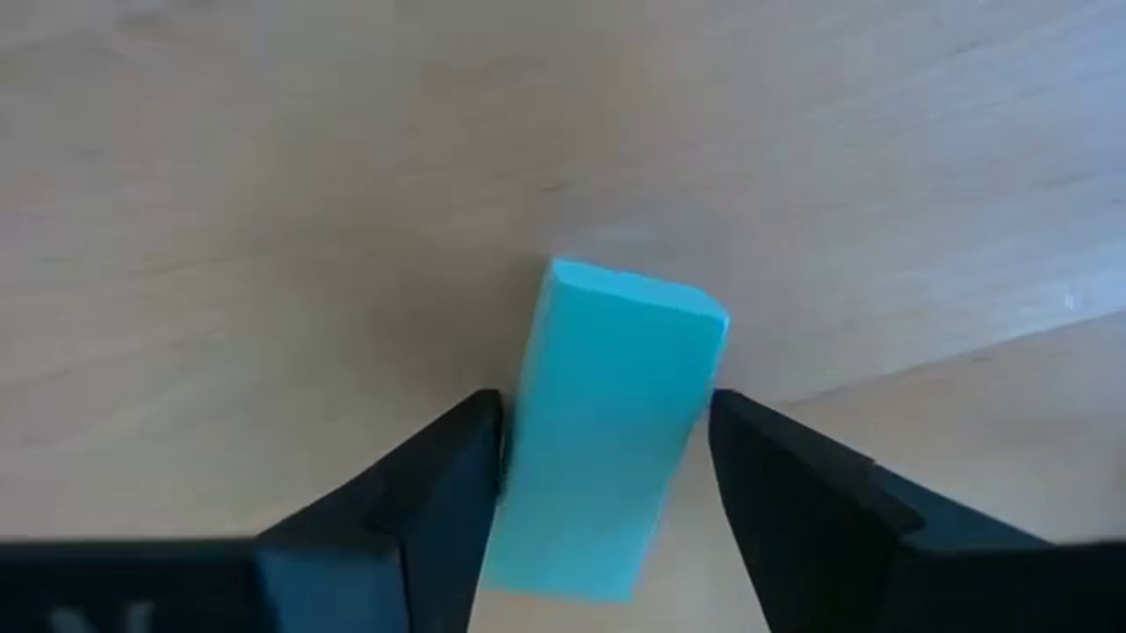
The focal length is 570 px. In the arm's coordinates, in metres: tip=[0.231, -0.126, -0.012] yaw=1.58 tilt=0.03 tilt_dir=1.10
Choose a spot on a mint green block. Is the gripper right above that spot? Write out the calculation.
Mint green block: at (607, 431)
Spot straight below the gripper: (614, 413)
Gap right in the picture ≈ -0.003 m
Gap up in the picture ≈ 0.005 m (measured in the arm's xy plane; from this camera angle, the point appears below the landing spot)
Picture right, in the arm's axes = (cos(yaw), sin(yaw)) = (cos(1.58), sin(1.58)) = (-0.009, 1.000)
Picture up, in the arm's axes = (-sin(yaw), cos(yaw)) = (-1.000, -0.009)
Move = gap right × picture right + gap up × picture up = -0.003 × (-0.009, 1.000) + 0.005 × (-1.000, -0.009) = (-0.005, -0.003) m
New position = tip + move = (0.231, -0.126) + (-0.005, -0.003) = (0.226, -0.129) m
Distance to move = √((-0.005)² + (-0.003)²) = 0.006 m
Lined up (within 0.02 m)? 0.006 < 0.02, so yes
